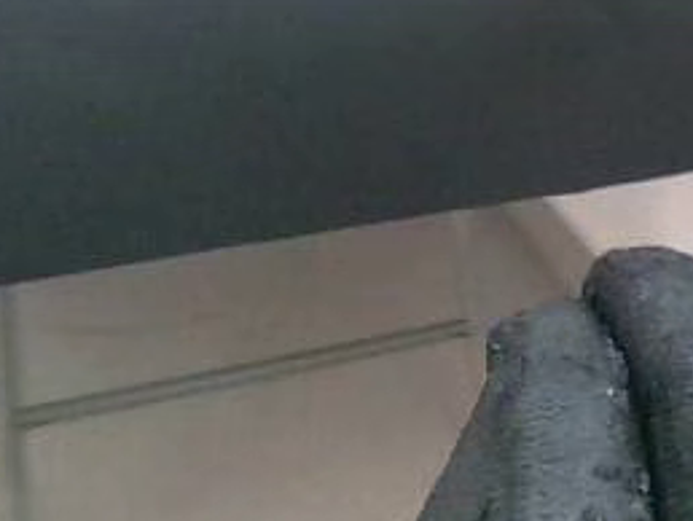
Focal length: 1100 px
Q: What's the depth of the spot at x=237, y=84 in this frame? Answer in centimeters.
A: About 34.2 cm from the camera.
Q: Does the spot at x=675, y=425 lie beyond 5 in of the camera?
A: No
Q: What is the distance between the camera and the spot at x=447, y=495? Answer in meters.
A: 0.072 m.
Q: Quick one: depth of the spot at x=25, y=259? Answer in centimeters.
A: I'd say 34.3 cm.
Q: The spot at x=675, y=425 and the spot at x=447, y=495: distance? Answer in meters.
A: Around 0.016 m, point to point.
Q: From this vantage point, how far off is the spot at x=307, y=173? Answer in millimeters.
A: 365 mm, roughly.
